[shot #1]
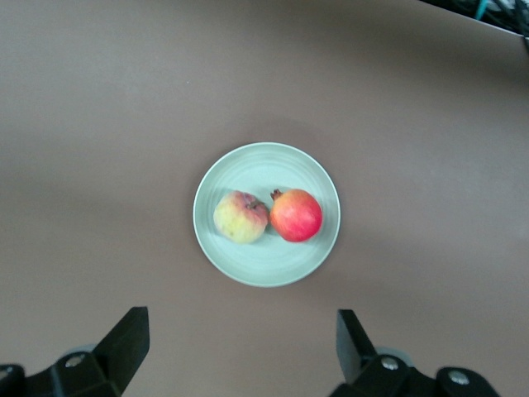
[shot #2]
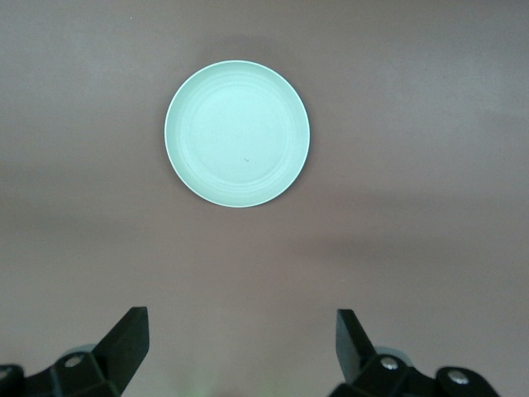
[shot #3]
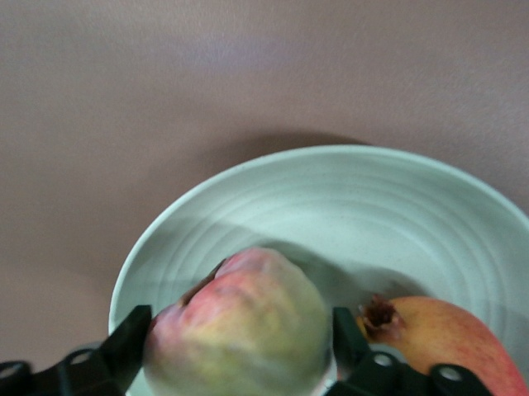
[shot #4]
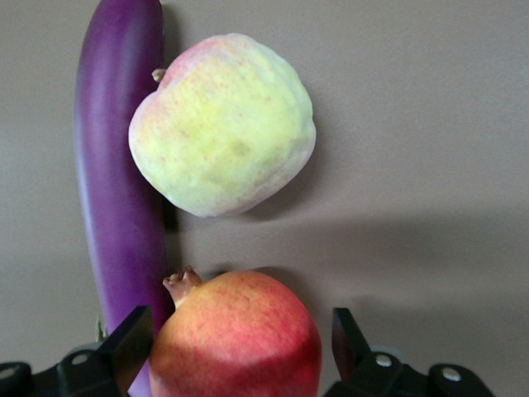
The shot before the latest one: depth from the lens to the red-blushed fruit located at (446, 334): 12.8 centimetres.
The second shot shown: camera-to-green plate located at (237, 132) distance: 51.7 centimetres.
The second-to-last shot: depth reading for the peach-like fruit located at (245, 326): 11.7 centimetres.
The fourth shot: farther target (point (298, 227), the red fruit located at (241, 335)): Point (298, 227).
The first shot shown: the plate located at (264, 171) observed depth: 50.2 centimetres.
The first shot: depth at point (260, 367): 55.5 centimetres.
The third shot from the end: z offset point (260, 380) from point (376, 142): 11.1 centimetres.
